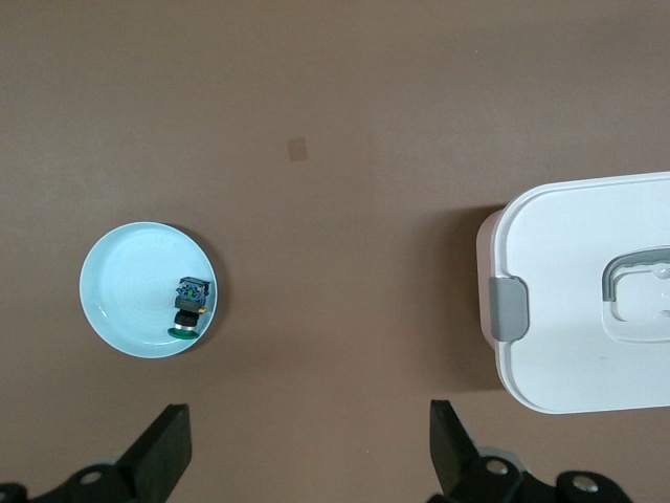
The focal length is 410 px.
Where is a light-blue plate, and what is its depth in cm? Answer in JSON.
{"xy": [133, 269], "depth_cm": 55.4}
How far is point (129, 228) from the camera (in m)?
0.538
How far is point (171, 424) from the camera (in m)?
0.133
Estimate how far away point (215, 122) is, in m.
0.532
